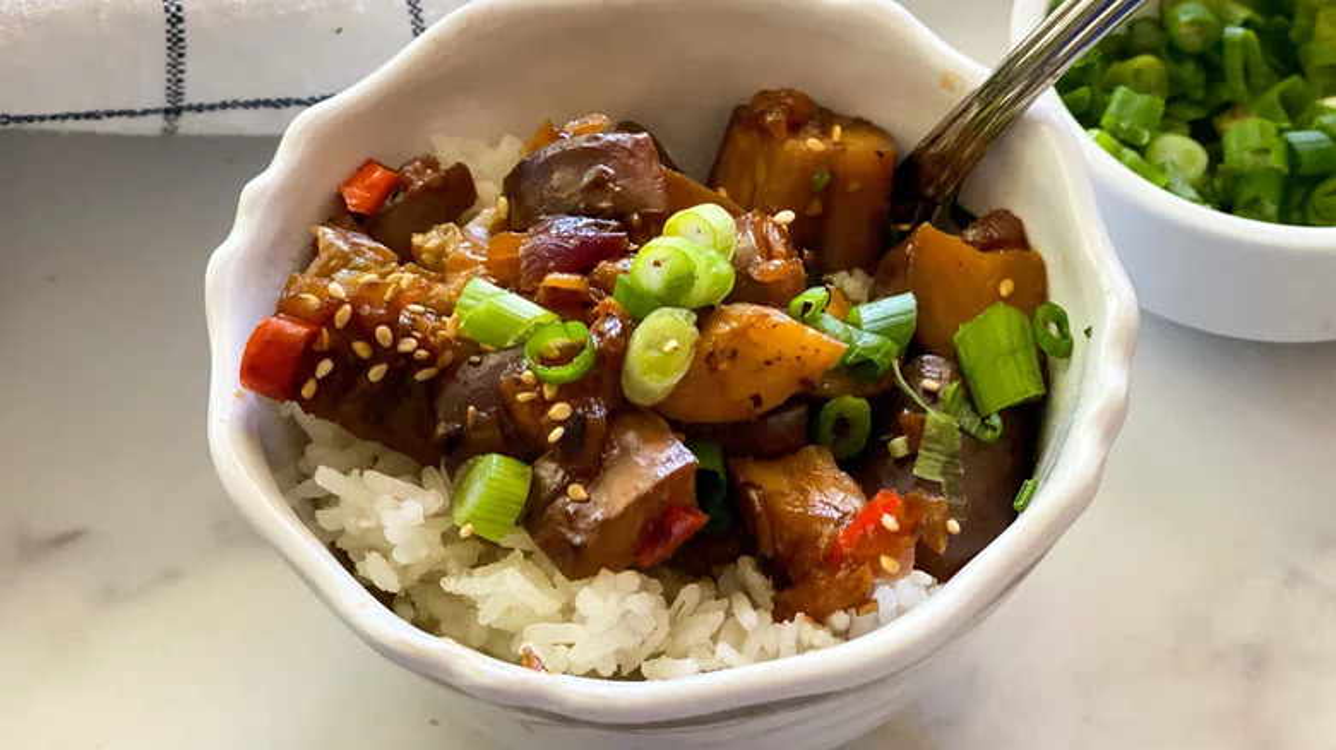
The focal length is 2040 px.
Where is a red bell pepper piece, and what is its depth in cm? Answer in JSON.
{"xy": [276, 355], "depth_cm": 29.1}
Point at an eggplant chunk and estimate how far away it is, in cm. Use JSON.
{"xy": [978, 473], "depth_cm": 29.4}
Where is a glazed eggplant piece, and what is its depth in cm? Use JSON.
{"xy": [811, 175], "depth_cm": 32.3}
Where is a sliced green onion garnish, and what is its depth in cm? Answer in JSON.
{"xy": [999, 358], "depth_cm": 30.3}
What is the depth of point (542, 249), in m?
0.302
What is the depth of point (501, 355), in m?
0.292
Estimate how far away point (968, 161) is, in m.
0.319
